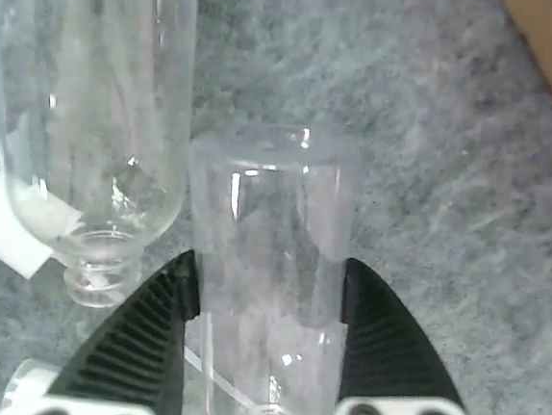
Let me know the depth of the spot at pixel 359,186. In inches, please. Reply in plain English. The estimated depth of the spot at pixel 359,186 from the camera is 5.4 inches.
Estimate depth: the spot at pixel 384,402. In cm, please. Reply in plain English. The estimated depth of the spot at pixel 384,402 from the camera is 8.1 centimeters.
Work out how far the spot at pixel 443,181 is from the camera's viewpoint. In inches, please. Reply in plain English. In camera coordinates, the spot at pixel 443,181 has a depth of 5.4 inches.
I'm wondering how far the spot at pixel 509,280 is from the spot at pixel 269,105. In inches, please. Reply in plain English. The spot at pixel 269,105 and the spot at pixel 509,280 are 3.9 inches apart.
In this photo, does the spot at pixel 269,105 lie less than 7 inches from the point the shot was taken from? Yep
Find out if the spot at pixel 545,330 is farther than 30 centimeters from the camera Nope
